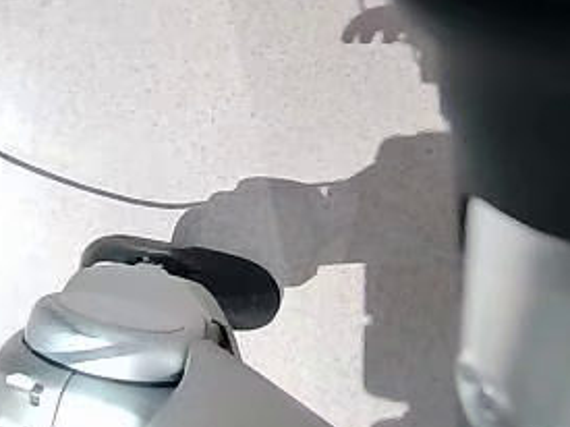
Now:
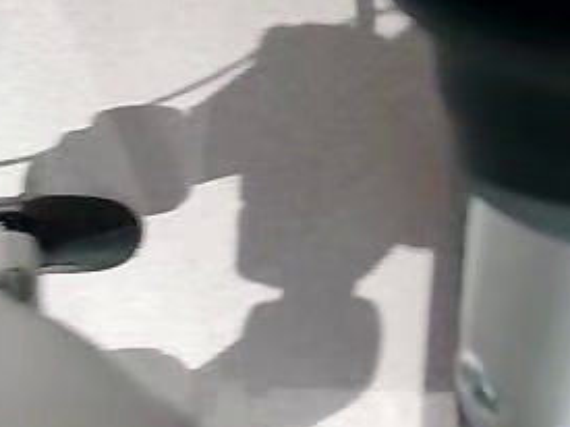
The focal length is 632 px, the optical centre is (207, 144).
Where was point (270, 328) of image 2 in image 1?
out of view
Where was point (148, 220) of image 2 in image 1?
[286, 291]
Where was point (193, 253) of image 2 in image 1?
[323, 333]
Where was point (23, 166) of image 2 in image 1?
[179, 213]
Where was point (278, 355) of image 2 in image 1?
out of view
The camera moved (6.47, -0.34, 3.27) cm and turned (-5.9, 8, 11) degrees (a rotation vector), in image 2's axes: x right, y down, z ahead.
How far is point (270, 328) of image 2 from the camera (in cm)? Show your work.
Same point in image 1: out of view, so can't triangulate
Estimated depth ≈ 62.2 cm
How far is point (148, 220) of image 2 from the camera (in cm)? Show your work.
Same point in image 1: (286, 291)
Lens distortion: small
Corrected for the turn = (286, 291) rotated by (5.9, -8, -11) degrees = (217, 214)
Disparity in x = 217 - 148 = 69 px
Pixels from centre = 217 - 207 = 10 px
Depth = (focal length · move right - pixels from centre · move ahead) / disparity = (632 · 6.47 - 10 · 3.27) / 69 = (4089.04 - 32.7) / 69 = 4056.34 / 69 = 58.8 cm
